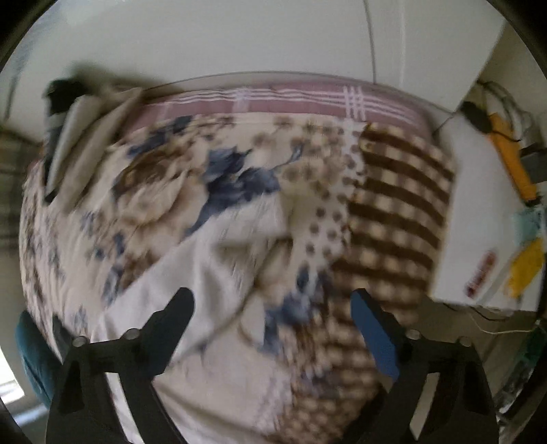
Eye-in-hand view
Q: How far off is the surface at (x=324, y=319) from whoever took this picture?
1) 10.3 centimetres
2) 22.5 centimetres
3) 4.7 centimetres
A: 2
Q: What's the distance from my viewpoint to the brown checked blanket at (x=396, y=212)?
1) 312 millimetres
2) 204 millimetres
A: 2
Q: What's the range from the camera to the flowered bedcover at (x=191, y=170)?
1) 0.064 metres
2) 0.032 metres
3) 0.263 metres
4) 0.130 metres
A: 3
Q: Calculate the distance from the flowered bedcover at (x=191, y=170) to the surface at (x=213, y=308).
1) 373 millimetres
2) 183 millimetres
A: 2
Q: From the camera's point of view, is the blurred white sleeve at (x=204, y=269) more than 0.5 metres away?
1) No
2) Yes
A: 1
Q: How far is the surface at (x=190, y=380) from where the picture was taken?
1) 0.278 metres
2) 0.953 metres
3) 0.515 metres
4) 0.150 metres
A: 1
